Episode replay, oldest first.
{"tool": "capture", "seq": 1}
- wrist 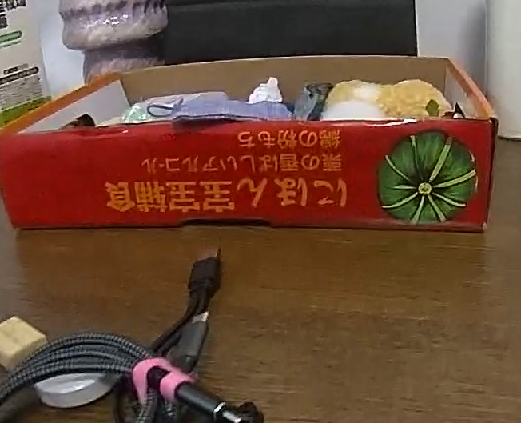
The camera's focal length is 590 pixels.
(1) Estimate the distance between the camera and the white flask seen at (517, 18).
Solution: 47.3 centimetres
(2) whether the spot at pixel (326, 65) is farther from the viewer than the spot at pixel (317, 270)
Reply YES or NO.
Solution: YES
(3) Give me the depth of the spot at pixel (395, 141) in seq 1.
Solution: 32.4 centimetres
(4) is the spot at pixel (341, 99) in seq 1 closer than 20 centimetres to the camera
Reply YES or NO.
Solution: NO
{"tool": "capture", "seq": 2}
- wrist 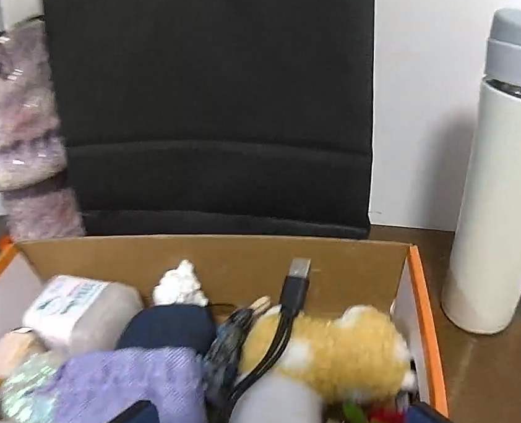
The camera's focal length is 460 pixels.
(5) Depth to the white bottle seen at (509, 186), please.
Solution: 25.9 centimetres
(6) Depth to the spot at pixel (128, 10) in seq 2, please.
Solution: 30.0 centimetres
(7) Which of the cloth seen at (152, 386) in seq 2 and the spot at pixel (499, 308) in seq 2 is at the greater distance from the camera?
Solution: the spot at pixel (499, 308) in seq 2
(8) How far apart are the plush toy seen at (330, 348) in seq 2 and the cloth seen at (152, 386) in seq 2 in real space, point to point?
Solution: 10.6 centimetres
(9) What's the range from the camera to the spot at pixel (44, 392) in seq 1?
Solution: 22.0 centimetres
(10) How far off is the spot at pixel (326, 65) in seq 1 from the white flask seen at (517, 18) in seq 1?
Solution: 18.0 centimetres
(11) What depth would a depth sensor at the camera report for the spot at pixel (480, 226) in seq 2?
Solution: 28.5 centimetres
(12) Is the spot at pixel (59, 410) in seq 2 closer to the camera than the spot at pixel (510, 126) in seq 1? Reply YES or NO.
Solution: YES
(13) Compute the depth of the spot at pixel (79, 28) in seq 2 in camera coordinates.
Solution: 31.2 centimetres
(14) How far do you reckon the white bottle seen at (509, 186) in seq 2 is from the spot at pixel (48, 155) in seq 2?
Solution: 37.2 centimetres
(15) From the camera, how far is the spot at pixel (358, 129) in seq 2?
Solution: 29.9 centimetres
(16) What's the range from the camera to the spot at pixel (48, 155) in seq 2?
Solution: 38.8 centimetres
